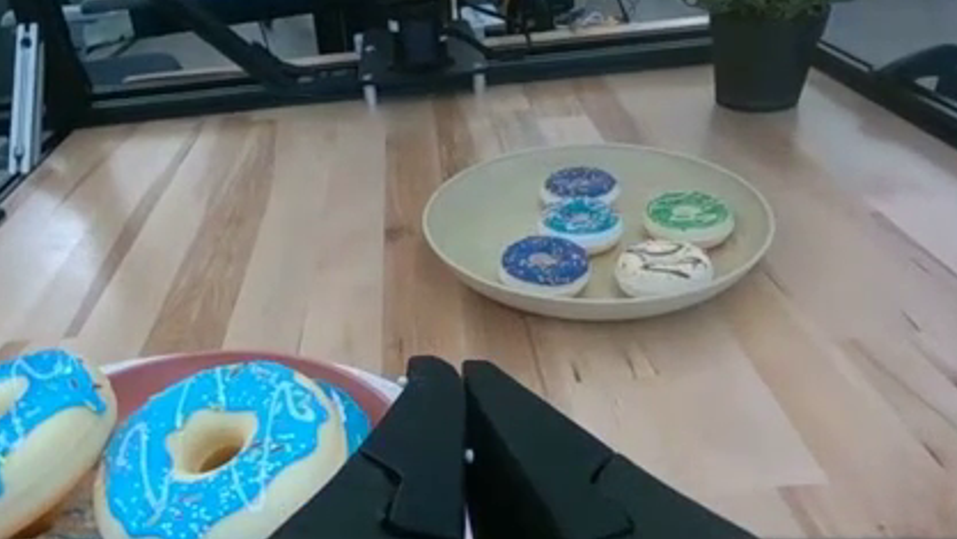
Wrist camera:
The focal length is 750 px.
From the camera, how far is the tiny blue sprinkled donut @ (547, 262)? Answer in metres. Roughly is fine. About 0.41 metres.
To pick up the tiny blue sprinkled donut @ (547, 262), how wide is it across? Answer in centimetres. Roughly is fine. Close to 5 centimetres.
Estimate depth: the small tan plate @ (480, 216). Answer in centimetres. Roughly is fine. Estimated at 48 centimetres.
